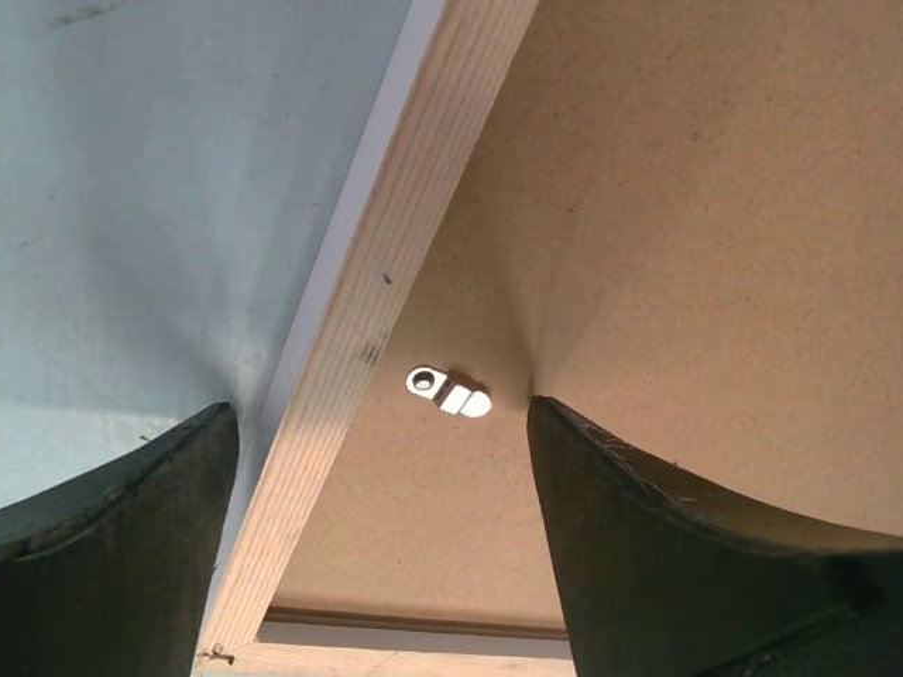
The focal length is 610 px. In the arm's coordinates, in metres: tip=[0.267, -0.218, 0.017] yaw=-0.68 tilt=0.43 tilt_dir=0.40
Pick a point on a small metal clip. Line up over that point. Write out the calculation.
Small metal clip: at (449, 391)
Going straight down, the gripper lands at: (369, 390)
Offset right in the image ≈ 0.022 m
Offset up in the image ≈ -0.003 m
Image right, in the arm's axes = (cos(yaw), sin(yaw)) = (cos(-0.68), sin(-0.68)) = (0.778, -0.629)
Image up, in the arm's axes = (-sin(yaw), cos(yaw)) = (0.629, 0.778)
Move = offset right × image right + offset up × image up = 0.022 × (0.778, -0.629) + (-0.003) × (0.629, 0.778) = (0.015, -0.016) m
Target = tip + move = (0.267, -0.218) + (0.015, -0.016) = (0.282, -0.234) m
Length of the move = √(0.015² + (-0.016)²) = 0.022 m
Lined up before the move (within 0.02 m)? 0.022 ≥ 0.02, so no
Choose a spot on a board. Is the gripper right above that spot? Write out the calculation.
Board: at (700, 212)
Going straight down, the gripper lands at: (369, 390)
Offset right in the image ≈ 0.085 m
Offset up in the image ≈ 0.043 m
Image right, in the arm's axes = (cos(yaw), sin(yaw)) = (cos(-0.68), sin(-0.68)) = (0.778, -0.629)
Image up, in the arm's axes = (-sin(yaw), cos(yaw)) = (0.629, 0.778)
Move = offset right × image right + offset up × image up = 0.085 × (0.778, -0.629) + 0.043 × (0.629, 0.778) = (0.093, -0.020) m
Target = tip + move = (0.267, -0.218) + (0.093, -0.020) = (0.360, -0.238) m
Length of the move = √(0.093² + (-0.020)²) = 0.095 m
Lined up (within 0.02 m)? 0.095 ≥ 0.02, so no
